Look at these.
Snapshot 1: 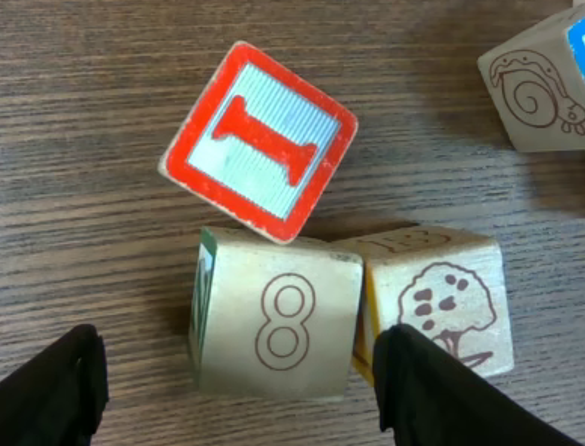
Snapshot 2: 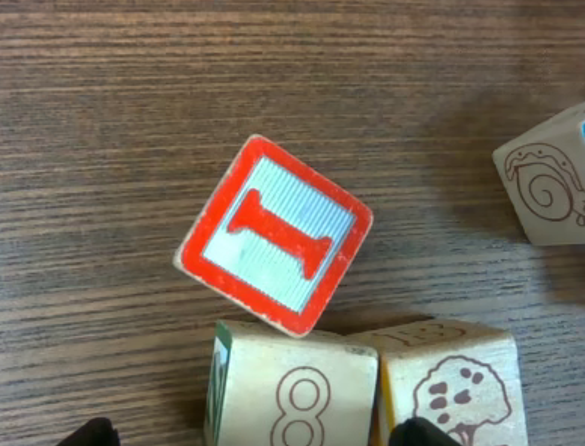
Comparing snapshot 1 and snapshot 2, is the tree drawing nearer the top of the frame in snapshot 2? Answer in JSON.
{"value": "no"}
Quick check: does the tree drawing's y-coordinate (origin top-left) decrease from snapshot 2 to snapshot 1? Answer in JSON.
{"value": "yes"}
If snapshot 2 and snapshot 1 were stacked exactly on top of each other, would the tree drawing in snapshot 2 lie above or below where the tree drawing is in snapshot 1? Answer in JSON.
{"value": "below"}
